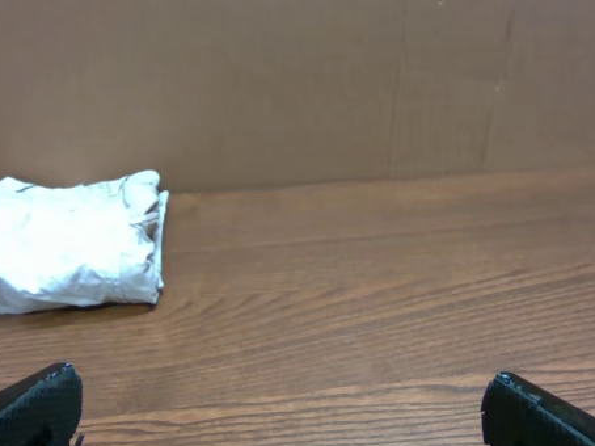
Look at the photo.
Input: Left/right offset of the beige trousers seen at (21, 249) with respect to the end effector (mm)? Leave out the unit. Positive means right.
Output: -254
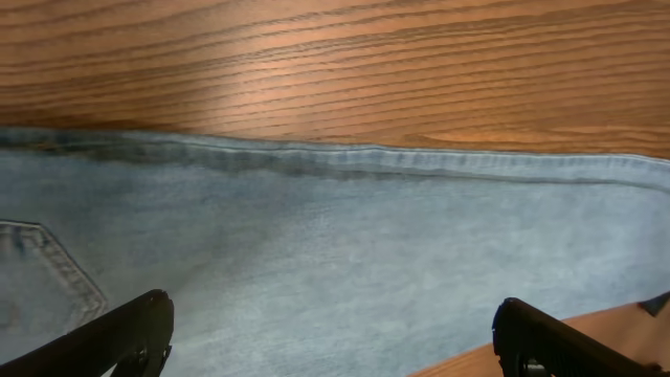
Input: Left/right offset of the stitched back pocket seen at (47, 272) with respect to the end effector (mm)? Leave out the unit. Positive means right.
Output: -179
